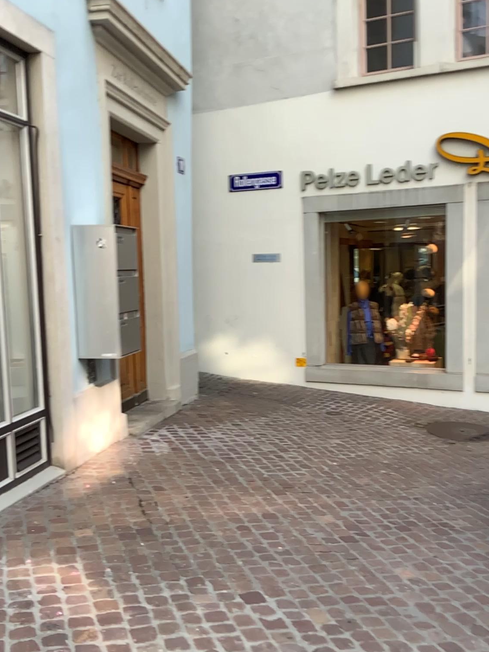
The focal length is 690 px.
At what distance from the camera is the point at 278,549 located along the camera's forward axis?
3.49 m

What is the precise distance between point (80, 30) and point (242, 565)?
384 cm

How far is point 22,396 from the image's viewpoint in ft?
14.9

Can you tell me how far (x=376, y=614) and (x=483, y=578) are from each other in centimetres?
77

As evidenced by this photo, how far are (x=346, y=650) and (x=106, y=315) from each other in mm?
2943

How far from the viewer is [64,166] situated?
15.3 ft

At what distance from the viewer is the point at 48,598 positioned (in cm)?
284

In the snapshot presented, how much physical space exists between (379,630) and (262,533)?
1040 mm

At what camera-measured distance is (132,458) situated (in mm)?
4922

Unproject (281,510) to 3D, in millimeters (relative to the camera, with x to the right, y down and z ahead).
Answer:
(223, 1097, 4078)

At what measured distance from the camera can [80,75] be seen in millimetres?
4967

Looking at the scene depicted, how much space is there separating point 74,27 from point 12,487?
10.3 ft

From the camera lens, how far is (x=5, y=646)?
2476 millimetres

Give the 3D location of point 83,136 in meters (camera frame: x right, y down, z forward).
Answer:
(-1.15, -1.36, 5.01)

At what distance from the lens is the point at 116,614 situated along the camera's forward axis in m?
2.72

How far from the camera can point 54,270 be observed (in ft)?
14.8

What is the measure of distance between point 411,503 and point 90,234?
9.19 ft

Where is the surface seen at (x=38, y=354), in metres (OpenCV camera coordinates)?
(-1.32, 0.18, 4.47)
